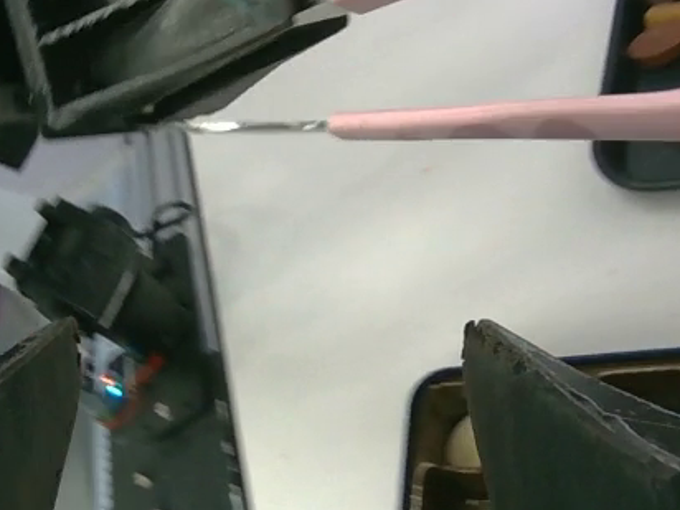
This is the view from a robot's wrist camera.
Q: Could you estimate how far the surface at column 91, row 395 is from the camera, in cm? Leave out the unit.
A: 58.9
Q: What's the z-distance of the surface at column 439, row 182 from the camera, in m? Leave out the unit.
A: 0.531
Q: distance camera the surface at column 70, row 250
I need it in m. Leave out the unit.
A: 0.493
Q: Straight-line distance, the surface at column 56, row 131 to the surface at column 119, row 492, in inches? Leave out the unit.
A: 15.9
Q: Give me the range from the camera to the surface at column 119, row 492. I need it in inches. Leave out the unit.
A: 20.9
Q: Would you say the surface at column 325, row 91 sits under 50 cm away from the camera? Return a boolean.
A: false
